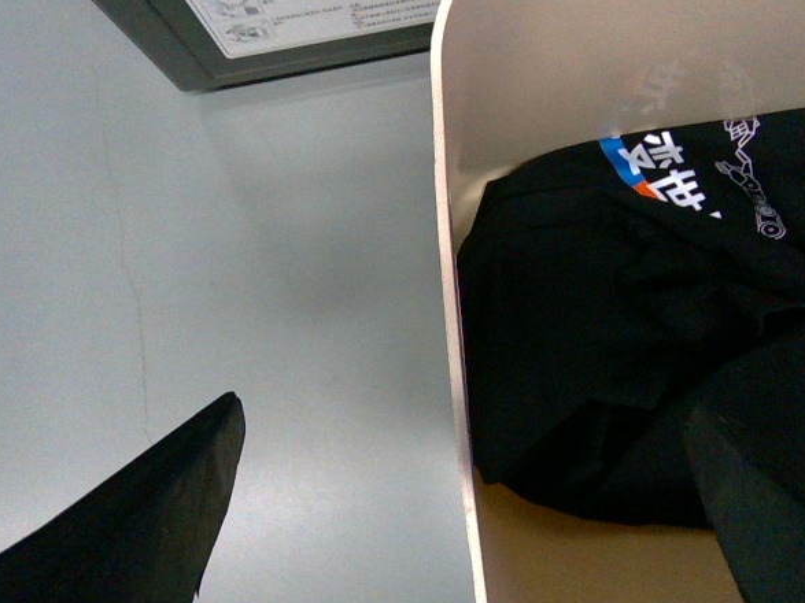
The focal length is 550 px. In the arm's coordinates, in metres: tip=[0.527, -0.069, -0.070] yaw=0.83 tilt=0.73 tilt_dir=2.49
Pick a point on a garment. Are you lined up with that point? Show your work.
Garment: at (627, 262)
Going straight down, the gripper lands at: (460, 417)
Offset right in the image ≈ 0.105 m
Offset up in the image ≈ 0.097 m
Image right, in the arm's axes = (cos(yaw), sin(yaw)) = (cos(0.83), sin(0.83)) = (0.675, 0.738)
Image up, in the arm's axes = (-sin(yaw), cos(yaw)) = (-0.738, 0.675)
Move = offset right × image right + offset up × image up = 0.105 × (0.675, 0.738) + 0.097 × (-0.738, 0.675) = (-0.001, 0.143) m
Target = tip + move = (0.527, -0.069) + (-0.001, 0.143) = (0.526, 0.074) m
Length of the move = √((-0.001)² + 0.143²) = 0.143 m
Lined up (within 0.02 m)? 0.143 ≥ 0.02, so no
